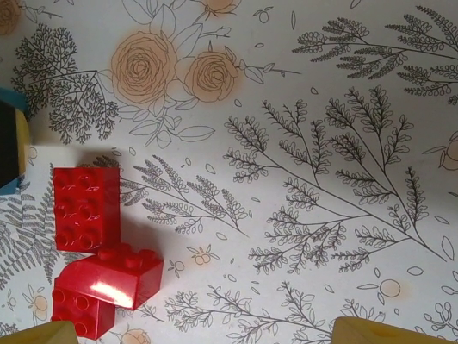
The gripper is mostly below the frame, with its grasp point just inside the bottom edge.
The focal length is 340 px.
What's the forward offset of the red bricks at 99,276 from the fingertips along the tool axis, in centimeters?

7.2 cm.

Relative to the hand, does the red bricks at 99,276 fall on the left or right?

Left.

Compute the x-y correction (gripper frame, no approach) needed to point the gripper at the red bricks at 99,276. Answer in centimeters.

Left: 5.3 cm / down: 3.4 cm.

